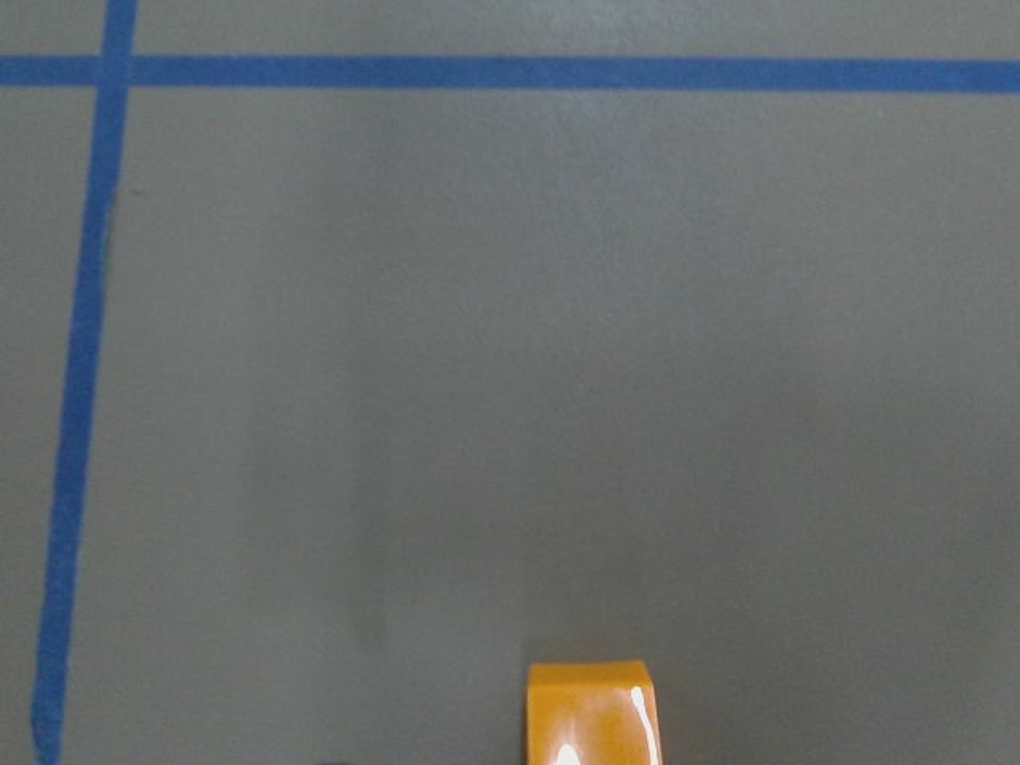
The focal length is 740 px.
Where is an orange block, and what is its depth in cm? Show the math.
Pixel: (593, 716)
Edge pixels: (526, 713), (655, 713)
Span in the image = 655 - 526 = 129 px
Real span ≈ 3.2 cm
Depth = focal length × real span / span in the image = 740 × 3.2 / 129 = 18.4 cm
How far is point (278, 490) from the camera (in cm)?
21.0
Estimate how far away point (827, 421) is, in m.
0.204
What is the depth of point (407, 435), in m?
0.209
